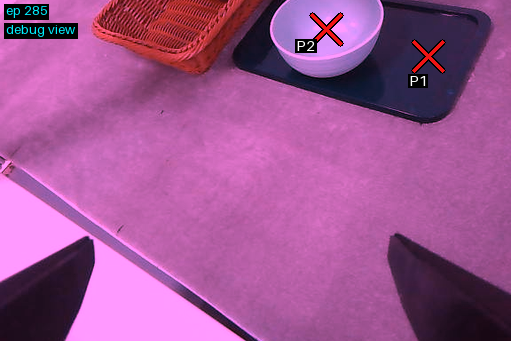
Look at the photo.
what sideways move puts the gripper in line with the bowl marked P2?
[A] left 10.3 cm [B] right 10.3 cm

[B]

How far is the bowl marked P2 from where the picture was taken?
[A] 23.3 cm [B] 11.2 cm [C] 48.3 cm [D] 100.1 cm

[C]

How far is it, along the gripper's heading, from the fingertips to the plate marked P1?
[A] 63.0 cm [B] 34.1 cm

[B]

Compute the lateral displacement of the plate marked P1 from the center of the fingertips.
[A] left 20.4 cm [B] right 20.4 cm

[B]

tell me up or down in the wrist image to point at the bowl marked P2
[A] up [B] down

[A]

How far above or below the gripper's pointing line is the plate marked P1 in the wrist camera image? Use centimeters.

up 1.0 cm

